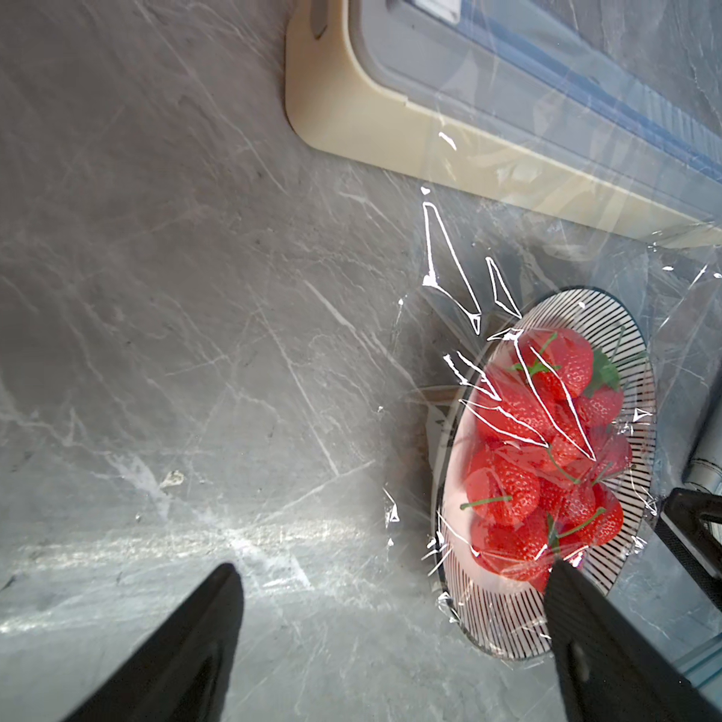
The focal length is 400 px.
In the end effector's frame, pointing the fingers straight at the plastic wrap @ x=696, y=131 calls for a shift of 7 inches to the right and 4 inches up.
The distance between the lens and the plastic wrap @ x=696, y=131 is 9 inches.
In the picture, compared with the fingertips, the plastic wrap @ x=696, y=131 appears higher.
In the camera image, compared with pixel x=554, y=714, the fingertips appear higher.
